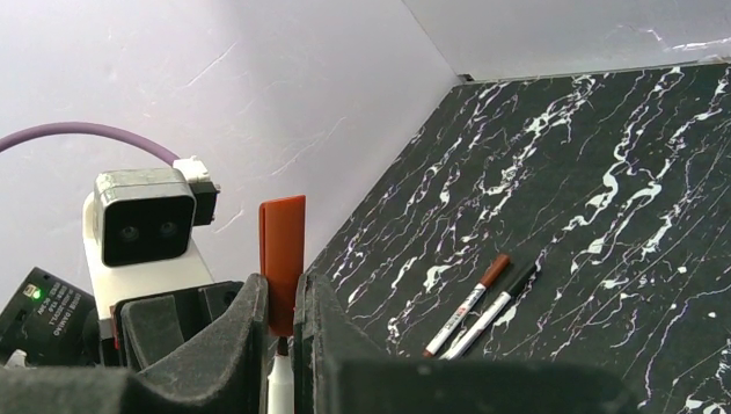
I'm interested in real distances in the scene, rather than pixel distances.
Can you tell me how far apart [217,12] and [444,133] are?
0.398 m

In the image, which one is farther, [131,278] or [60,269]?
[60,269]

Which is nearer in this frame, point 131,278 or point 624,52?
point 131,278

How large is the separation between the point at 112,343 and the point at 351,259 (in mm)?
557

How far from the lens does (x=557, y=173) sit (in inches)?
24.20

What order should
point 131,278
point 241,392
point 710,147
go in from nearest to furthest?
1. point 241,392
2. point 131,278
3. point 710,147

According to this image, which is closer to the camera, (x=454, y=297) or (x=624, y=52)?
(x=454, y=297)

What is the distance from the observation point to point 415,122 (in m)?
0.912

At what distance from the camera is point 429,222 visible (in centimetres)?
70.7

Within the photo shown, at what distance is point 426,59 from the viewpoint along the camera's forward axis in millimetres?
924

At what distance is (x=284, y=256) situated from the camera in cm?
13.9

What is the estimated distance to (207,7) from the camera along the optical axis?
71.7cm

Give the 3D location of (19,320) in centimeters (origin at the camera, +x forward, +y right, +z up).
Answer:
(24.4, -18.3, -6.0)

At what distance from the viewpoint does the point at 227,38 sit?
2.424 feet

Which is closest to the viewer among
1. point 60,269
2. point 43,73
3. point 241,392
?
point 241,392

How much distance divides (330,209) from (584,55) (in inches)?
17.23

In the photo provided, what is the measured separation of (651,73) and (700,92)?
0.248 feet

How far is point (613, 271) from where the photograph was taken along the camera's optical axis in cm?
48.2

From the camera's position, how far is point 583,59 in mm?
719

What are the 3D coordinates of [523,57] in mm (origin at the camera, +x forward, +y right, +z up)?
(804, 238, 228)

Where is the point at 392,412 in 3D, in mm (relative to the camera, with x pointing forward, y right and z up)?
(32, 2, -13)

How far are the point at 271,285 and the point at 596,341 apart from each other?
1.288 ft

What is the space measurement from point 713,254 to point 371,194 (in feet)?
1.657
